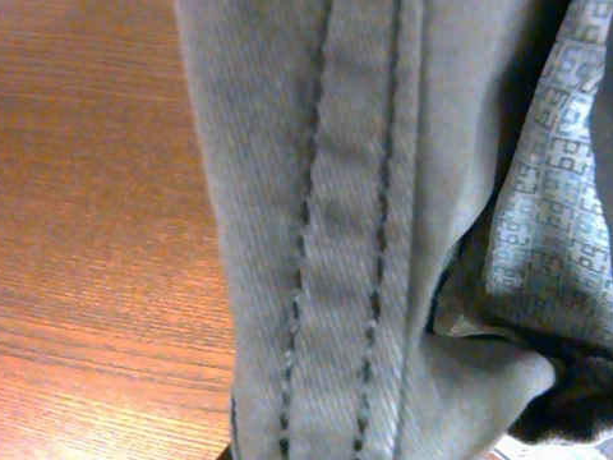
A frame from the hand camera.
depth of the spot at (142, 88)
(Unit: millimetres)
Roughly 278 millimetres.

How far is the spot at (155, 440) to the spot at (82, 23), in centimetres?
Roughly 28.6 centimetres.

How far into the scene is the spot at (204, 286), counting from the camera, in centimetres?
Roughly 23.2 centimetres.

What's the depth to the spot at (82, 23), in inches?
Roughly 11.9 inches.

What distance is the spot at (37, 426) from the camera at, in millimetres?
Roughly 220 millimetres.

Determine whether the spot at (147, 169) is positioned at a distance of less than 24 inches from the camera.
Yes.

